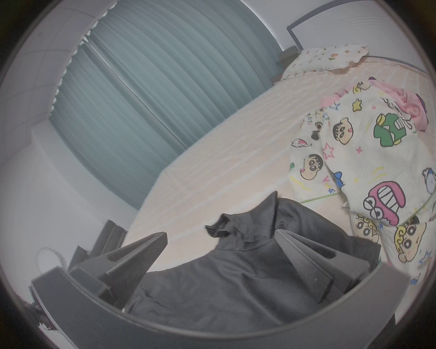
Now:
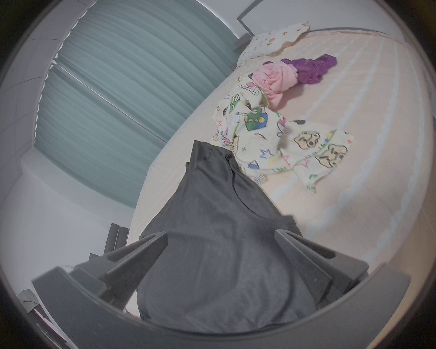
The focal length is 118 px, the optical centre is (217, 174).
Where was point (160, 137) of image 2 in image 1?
[180, 141]
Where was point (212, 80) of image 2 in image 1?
[250, 89]
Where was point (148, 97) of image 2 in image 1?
[176, 95]
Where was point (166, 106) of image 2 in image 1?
[193, 108]
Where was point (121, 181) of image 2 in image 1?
[129, 178]
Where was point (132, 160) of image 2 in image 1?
[145, 160]
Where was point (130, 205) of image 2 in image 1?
[133, 204]
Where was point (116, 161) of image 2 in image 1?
[127, 156]
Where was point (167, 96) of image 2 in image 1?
[197, 97]
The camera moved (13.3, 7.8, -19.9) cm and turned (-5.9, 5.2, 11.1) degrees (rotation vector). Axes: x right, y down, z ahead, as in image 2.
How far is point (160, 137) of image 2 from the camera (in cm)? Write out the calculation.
Match in image 1: (180, 141)
Lens distortion: too large to triangulate
Depth ≈ 150.8 cm
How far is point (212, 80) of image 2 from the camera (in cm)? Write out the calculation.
Match in image 1: (250, 89)
Lens distortion: too large to triangulate
Depth ≈ 124.9 cm
